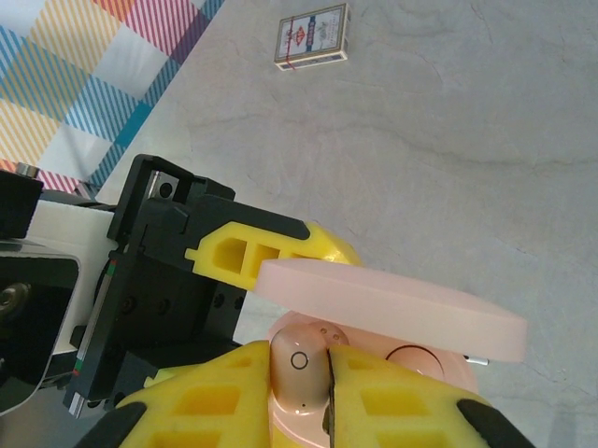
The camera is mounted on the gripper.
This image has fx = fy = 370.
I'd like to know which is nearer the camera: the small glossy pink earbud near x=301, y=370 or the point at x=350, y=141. The small glossy pink earbud near x=301, y=370 is nearer the lens.
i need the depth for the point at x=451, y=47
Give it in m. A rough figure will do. About 0.36 metres.
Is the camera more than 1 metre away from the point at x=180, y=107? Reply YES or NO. NO
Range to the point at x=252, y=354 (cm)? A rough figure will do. That's 8 centimetres.
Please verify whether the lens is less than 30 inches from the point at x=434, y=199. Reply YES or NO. YES
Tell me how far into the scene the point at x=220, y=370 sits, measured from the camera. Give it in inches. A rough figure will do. 3 inches from the camera.
